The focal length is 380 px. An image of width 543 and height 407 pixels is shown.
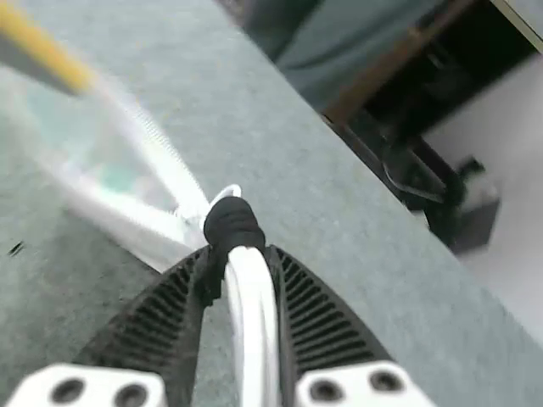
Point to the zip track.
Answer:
(160, 153)

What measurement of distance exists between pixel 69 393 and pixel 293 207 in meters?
0.39

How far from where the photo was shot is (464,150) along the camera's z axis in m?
1.82

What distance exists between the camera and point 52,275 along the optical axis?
31.6cm

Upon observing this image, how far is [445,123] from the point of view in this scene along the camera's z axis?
73.70 inches

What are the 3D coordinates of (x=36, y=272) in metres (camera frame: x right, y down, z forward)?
(-0.186, 0.059, 0.312)

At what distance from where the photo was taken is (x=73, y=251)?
1.083ft

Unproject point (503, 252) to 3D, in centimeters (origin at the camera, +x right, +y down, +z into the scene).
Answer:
(73.7, 16.3, 120.6)

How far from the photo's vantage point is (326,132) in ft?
1.77

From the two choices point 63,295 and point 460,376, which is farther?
point 460,376

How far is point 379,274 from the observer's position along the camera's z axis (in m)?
0.47

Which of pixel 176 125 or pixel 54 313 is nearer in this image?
pixel 54 313

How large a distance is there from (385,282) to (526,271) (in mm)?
822

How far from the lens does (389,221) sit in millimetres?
514

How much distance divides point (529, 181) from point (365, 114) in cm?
76.0

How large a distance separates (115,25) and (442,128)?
1805 mm

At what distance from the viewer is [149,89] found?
17.26 inches

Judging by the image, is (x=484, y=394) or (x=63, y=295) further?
(x=484, y=394)
